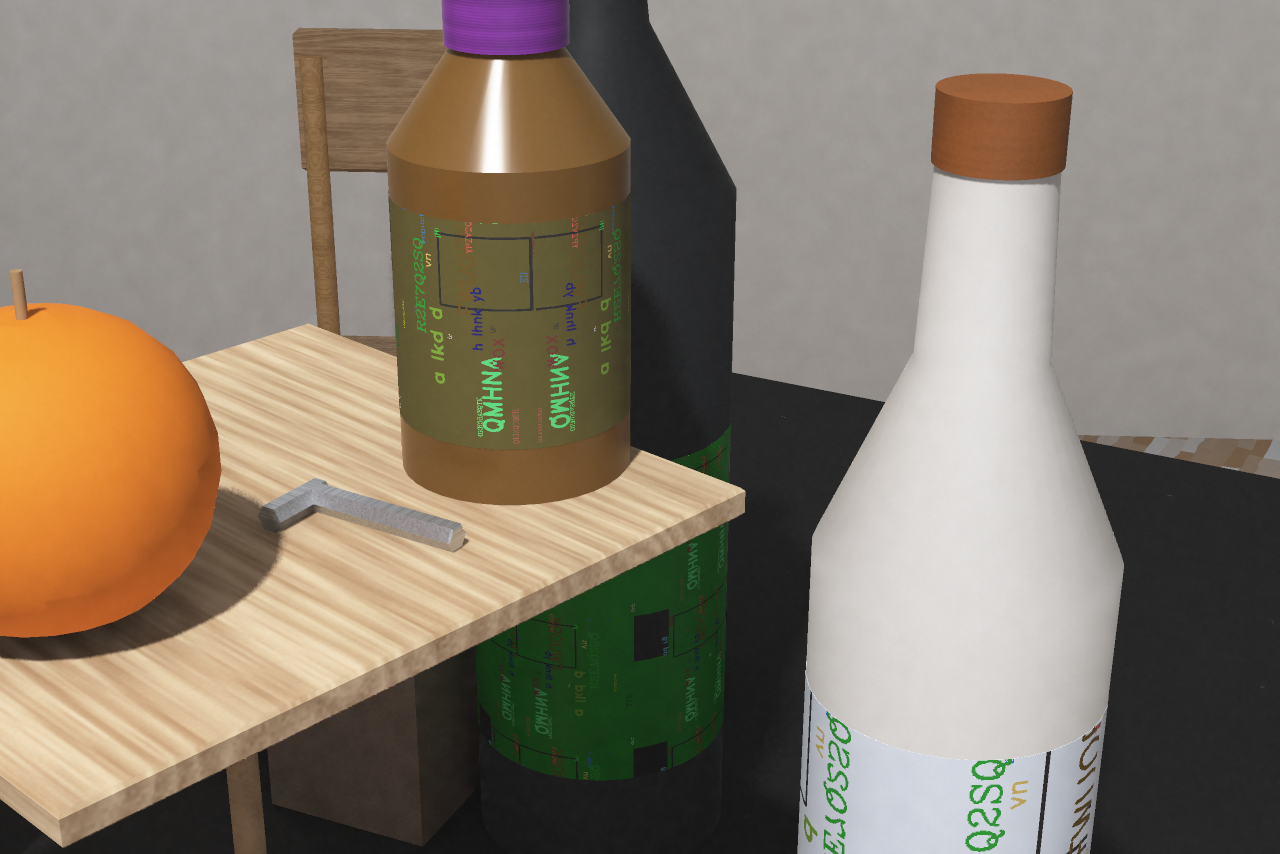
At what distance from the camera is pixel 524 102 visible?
421 mm

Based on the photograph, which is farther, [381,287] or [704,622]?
[381,287]

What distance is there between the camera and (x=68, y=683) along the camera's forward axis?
1.221 feet

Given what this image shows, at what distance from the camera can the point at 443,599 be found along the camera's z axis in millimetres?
405

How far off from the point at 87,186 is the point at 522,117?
288.2 centimetres

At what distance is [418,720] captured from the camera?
2.057 ft

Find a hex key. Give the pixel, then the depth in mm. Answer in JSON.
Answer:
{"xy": [361, 514], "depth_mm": 436}

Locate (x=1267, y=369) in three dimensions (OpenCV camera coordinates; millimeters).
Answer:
(1079, -99, 3147)

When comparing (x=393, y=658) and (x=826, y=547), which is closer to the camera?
(x=393, y=658)

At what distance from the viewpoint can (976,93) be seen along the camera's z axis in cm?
40.1

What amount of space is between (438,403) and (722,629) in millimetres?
213

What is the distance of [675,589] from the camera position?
1.956 ft

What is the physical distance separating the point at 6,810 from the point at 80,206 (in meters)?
2.635

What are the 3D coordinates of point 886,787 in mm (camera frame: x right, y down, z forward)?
(59, 87, 441)

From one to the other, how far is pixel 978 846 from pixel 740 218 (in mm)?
2691

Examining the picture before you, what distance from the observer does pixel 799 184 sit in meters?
3.063

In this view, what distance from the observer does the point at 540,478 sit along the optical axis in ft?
1.470

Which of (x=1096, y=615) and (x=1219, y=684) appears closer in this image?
(x=1096, y=615)
